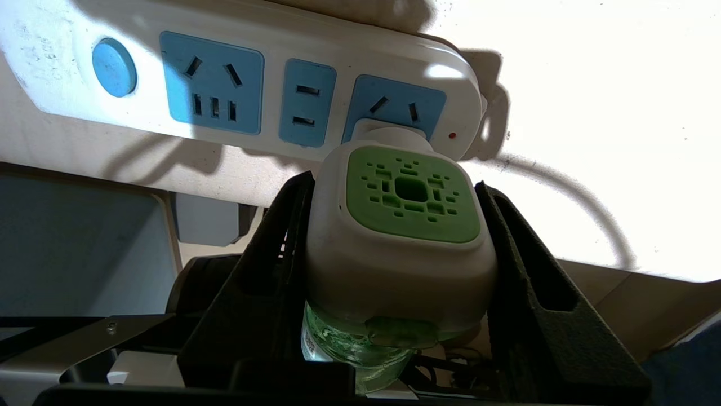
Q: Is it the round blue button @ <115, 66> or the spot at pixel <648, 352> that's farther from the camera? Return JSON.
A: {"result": "spot at pixel <648, 352>"}
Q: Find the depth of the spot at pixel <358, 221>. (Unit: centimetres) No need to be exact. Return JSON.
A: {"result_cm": 8}
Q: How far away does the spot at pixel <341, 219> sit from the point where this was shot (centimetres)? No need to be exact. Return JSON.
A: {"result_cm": 8}
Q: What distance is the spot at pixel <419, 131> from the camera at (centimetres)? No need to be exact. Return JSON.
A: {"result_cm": 13}
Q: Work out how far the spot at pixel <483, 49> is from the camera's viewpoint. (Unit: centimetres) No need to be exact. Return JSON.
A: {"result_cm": 15}
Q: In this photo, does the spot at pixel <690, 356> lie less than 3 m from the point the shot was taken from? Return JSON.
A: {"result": true}
